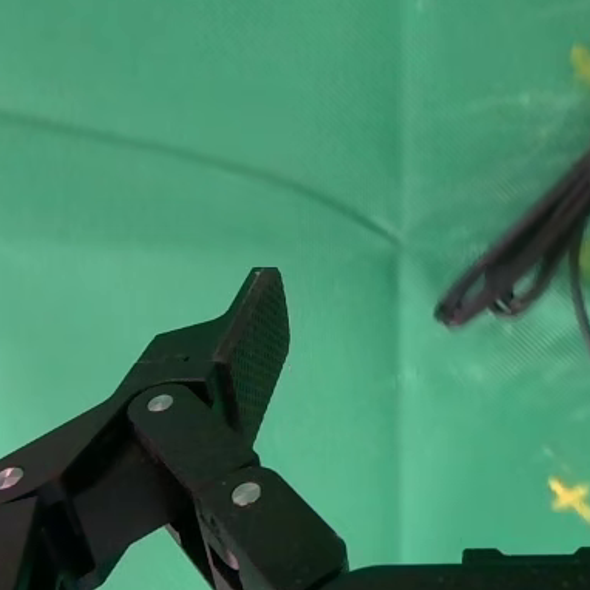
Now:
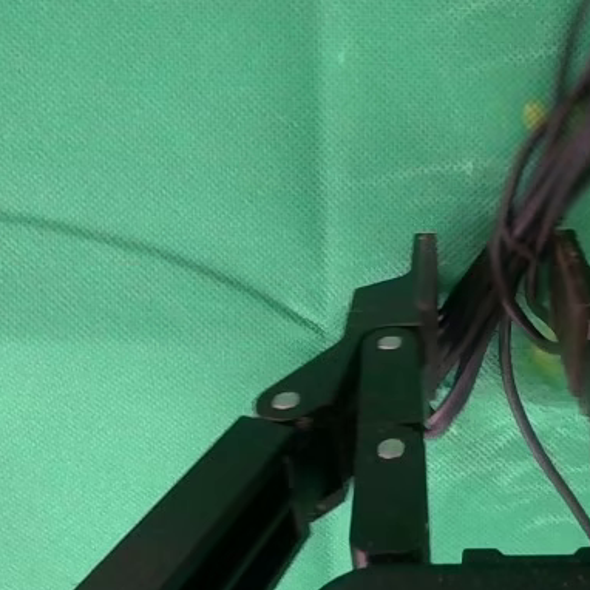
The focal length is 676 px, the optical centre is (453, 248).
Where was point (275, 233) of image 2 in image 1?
[360, 157]
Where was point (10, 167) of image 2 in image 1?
[142, 100]
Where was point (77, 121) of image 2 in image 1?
[201, 61]
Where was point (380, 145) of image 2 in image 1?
[451, 81]
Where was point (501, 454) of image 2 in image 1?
[548, 352]
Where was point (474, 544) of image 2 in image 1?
[520, 433]
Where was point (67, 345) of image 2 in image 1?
[180, 253]
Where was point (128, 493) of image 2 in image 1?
hidden
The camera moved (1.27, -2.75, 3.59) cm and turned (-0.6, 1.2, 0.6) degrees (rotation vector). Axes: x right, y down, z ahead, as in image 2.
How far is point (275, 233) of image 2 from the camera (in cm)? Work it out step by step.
Match in image 1: (360, 157)
Lens distortion: small
With the camera's turn undone = (360, 157) rotated by (0.6, -1.2, -0.6) degrees = (344, 151)
Disparity in y = 151 - 233 = -82 px
Pixels from centre = 151 - 248 = -97 px
Depth = (focal length · move down - pixels from centre · move ahead) / disparity = (676 · (-2.75) - (-97) · 3.59) / (-82) = (-1859 - (-348.23)) / (-82) = -1510.77 / (-82) = 18.4 cm
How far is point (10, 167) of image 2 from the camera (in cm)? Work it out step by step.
Match in image 1: (142, 100)
Lens distortion: too large to triangulate
Depth ≈ 17.8 cm
